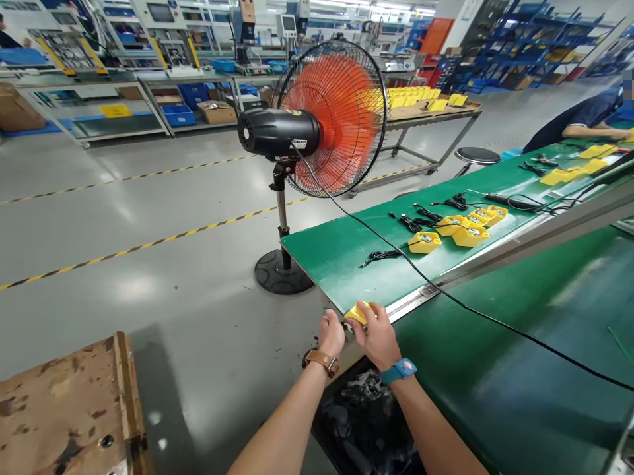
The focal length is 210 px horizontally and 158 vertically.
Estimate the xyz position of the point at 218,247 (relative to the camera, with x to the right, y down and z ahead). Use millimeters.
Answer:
(-779, 109, 1607)

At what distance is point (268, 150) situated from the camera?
1.789ft

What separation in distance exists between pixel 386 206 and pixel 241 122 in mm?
592

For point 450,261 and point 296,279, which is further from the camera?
point 296,279

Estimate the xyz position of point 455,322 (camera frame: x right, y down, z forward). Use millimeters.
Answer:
(357, 290, 541)

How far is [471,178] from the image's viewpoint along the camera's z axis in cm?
106.9

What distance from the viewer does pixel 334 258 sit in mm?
638

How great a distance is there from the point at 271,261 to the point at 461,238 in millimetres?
1096

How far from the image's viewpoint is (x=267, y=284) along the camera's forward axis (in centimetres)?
130.6

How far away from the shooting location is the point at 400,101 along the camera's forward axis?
1.649 m

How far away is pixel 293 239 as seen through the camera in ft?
2.212

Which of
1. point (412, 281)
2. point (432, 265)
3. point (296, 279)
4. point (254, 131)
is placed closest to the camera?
point (254, 131)

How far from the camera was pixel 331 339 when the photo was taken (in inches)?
15.93

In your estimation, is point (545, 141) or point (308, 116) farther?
point (545, 141)

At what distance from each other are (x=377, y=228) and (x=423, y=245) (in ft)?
0.544

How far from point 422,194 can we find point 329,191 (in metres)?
0.504

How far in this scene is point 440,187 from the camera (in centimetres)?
95.0

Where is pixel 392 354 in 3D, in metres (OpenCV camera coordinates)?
(0.142, 0.293, 0.388)

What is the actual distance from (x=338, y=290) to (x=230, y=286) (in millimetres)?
1041

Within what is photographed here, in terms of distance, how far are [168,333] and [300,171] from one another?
1299 millimetres

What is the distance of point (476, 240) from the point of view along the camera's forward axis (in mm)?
674

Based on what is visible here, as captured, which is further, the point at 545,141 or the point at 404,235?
the point at 545,141

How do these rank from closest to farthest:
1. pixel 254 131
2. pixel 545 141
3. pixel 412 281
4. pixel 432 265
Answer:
pixel 254 131
pixel 412 281
pixel 432 265
pixel 545 141
